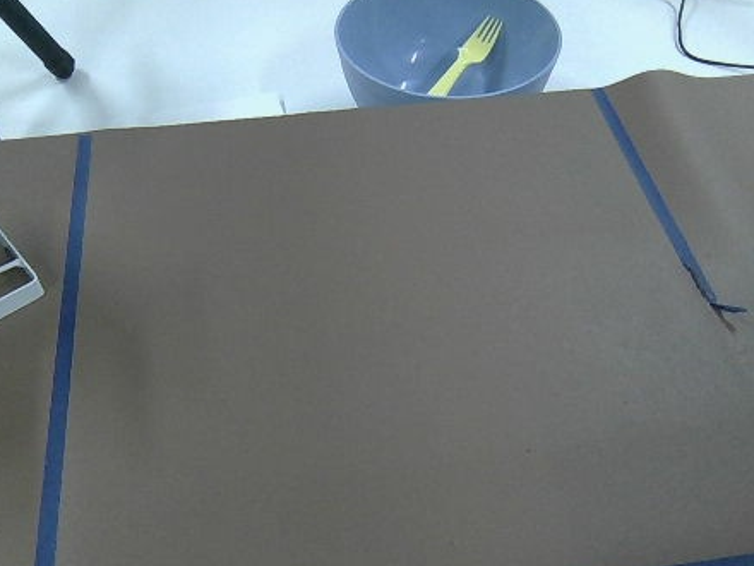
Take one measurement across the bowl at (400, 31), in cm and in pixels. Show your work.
Real size ≈ 19.5 cm
Opposite edges: (337, 45), (557, 27)
Size in the image = √((557 − 337)² + (45 − 27)²) = 221 px
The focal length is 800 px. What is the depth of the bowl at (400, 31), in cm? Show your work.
Distance from the camera = focal length × real size / size in the image = 800 × 19.5 / 221 = 70.6 cm
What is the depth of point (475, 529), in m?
0.415
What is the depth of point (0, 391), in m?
0.463
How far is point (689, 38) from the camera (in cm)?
85.5
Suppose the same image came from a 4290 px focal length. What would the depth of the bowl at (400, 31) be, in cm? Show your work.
Distance from the camera = focal length × real size / size in the image = 4290 × 19.5 / 221 = 378.5 cm
